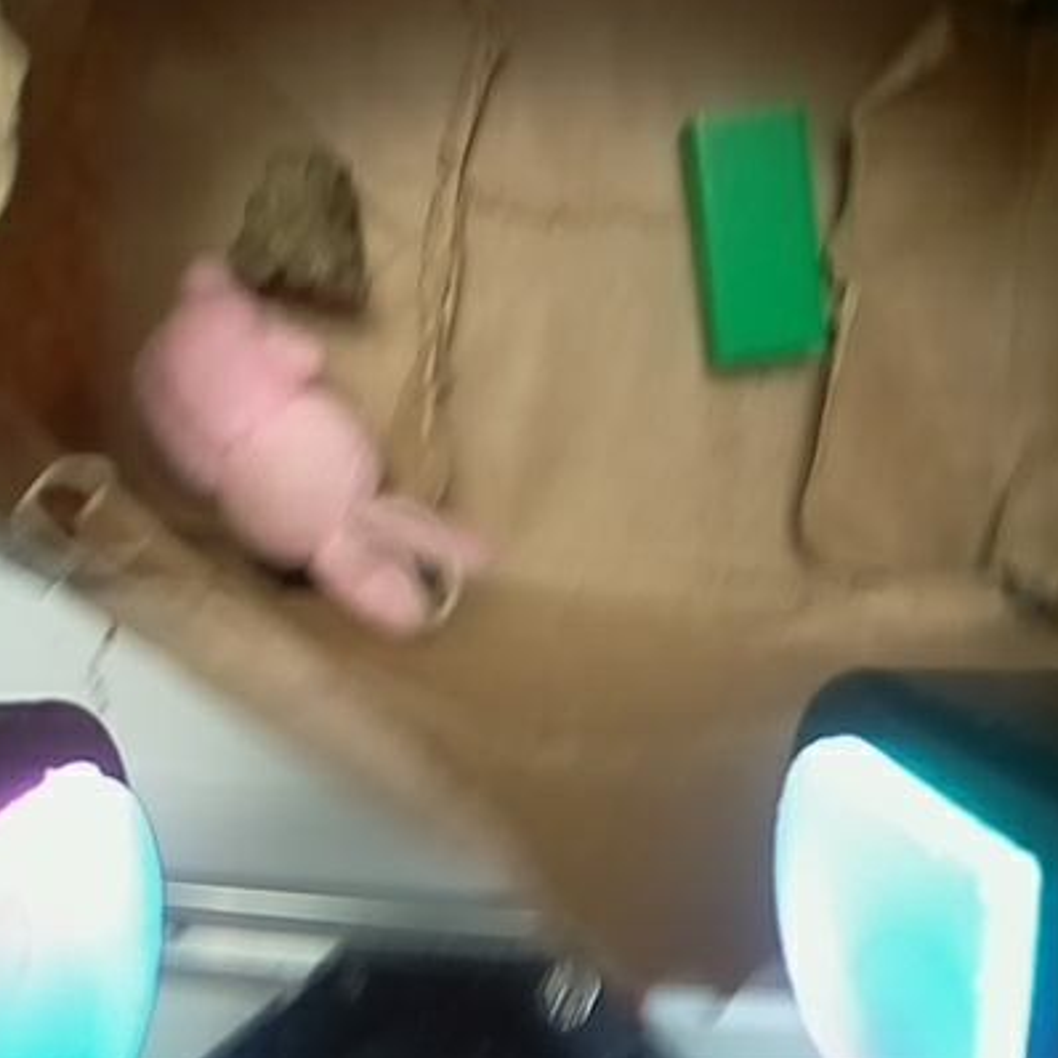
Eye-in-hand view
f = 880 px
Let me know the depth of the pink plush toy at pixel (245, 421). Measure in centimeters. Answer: 19.0
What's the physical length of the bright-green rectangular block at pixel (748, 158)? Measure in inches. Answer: 2.5
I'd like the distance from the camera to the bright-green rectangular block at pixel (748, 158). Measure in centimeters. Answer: 21.9
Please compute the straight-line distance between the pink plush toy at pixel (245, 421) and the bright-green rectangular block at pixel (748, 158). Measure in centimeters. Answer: 14.1
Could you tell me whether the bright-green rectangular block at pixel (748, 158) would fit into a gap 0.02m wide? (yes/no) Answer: No
